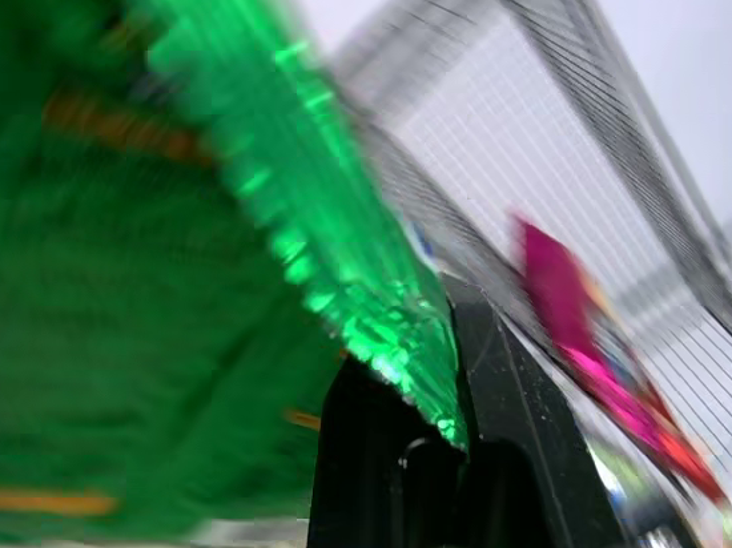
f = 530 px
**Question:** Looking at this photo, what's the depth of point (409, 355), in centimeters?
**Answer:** 6.5 cm, roughly.

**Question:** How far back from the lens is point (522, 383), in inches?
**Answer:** Approximately 2.7 in.

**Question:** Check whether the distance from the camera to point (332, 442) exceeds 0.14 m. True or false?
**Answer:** false

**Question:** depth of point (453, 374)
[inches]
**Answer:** Approximately 2.6 in.

